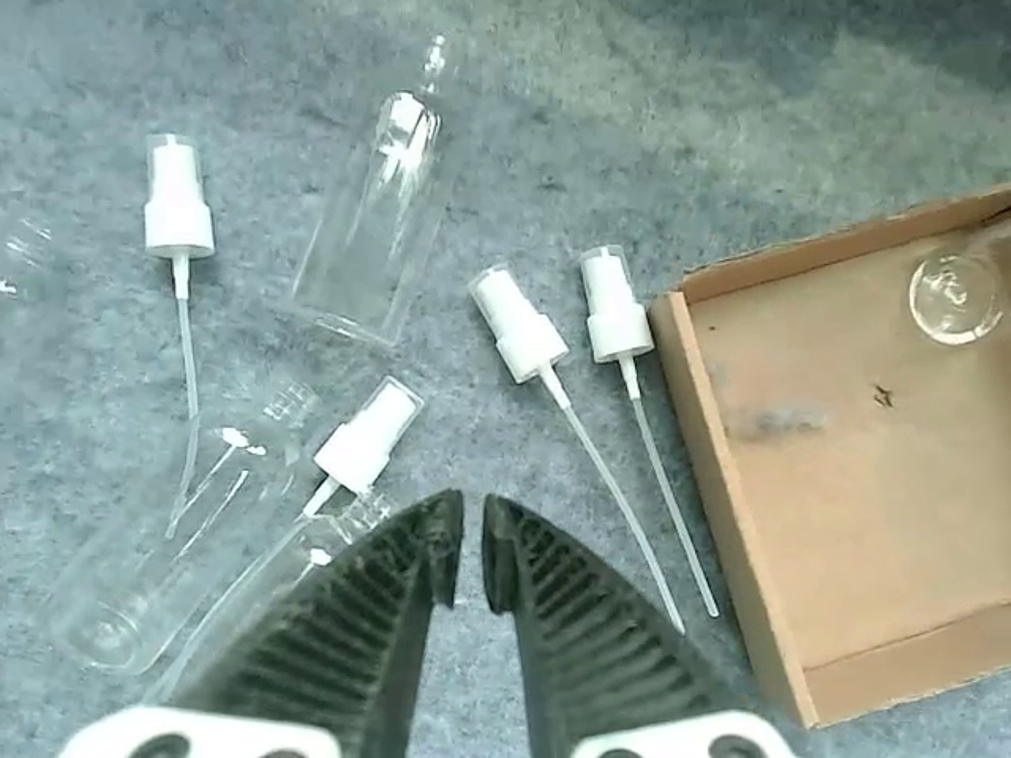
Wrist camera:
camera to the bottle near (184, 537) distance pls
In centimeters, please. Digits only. 26.4
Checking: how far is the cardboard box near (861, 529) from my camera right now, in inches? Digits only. 10.7
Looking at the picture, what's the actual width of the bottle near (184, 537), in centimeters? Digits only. 4.9
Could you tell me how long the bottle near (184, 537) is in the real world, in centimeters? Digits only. 12.8
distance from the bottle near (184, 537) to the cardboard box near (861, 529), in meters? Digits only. 0.254
